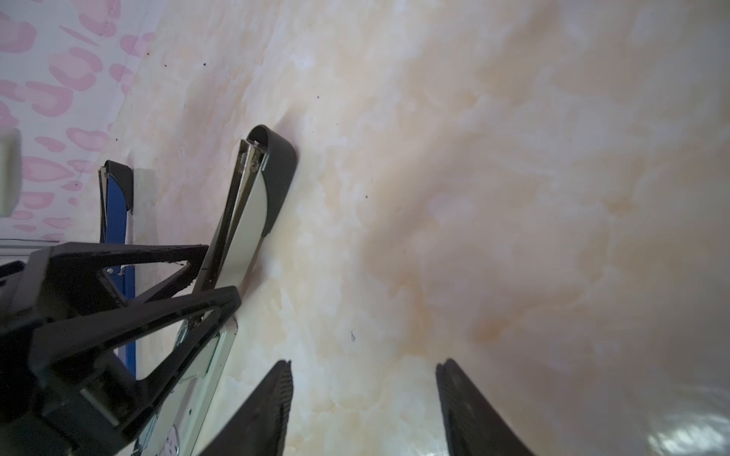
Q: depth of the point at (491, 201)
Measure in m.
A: Close to 0.107 metres.
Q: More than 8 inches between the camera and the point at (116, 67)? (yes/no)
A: Yes
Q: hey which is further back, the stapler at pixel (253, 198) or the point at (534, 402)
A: The stapler at pixel (253, 198) is farther.
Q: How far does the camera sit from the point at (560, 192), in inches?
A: About 3.7 inches from the camera.
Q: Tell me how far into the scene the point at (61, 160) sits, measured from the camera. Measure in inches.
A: 19.5 inches or so.
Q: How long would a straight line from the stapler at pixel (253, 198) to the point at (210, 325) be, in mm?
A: approx 76 millimetres
